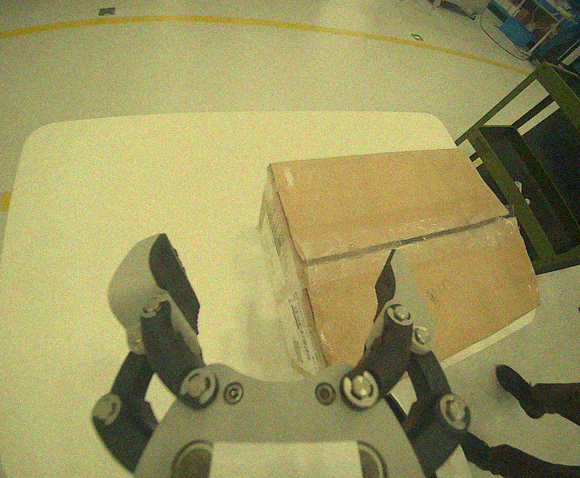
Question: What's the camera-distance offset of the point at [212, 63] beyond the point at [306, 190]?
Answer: 1.15m.

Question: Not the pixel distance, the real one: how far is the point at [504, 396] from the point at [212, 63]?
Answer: 2.54m.

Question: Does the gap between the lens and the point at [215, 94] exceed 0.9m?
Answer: Yes.

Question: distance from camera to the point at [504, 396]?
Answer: 0.95m.

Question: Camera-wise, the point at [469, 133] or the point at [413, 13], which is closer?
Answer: The point at [469, 133].

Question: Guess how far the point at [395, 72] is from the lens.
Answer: 1.78m.

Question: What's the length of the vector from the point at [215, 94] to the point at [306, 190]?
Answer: 1.42m.

